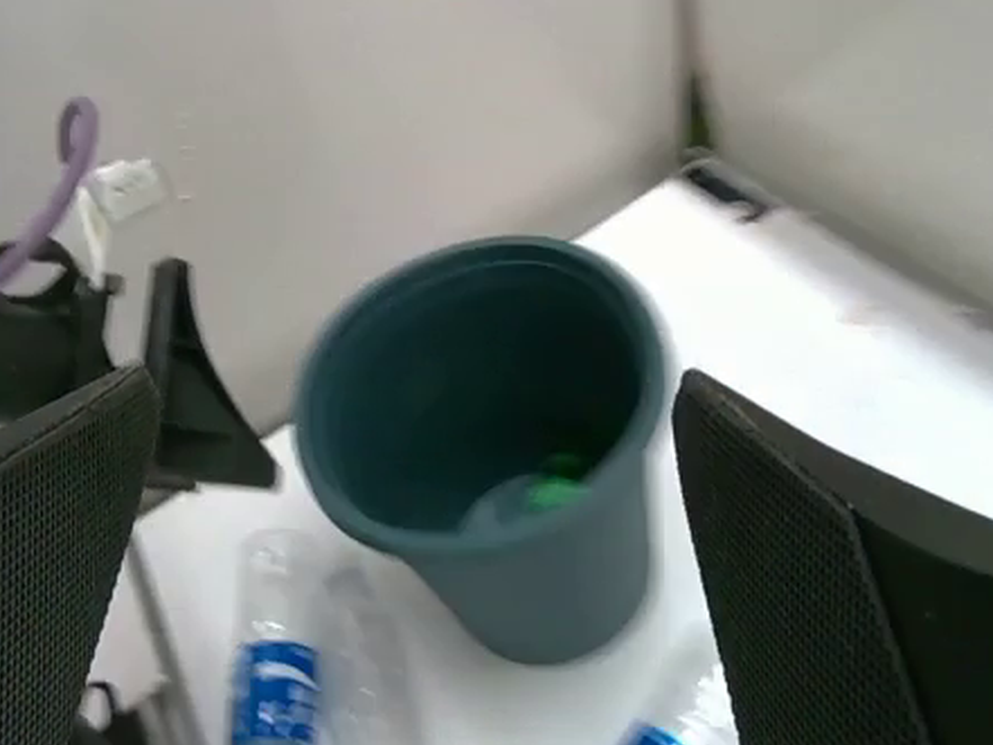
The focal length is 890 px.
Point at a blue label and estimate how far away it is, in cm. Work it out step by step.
Pixel: (275, 676)
Opposite edges: (233, 702), (316, 702)
Size in pixels = 316 - 233 = 83 px
Physical size ~ 5.9 cm
Distance from the camera = focal length * physical size / size in pixels = 890 * 5.9 / 83 = 63.3 cm
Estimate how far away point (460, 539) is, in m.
0.451
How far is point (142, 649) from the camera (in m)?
0.733
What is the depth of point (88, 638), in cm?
12.4
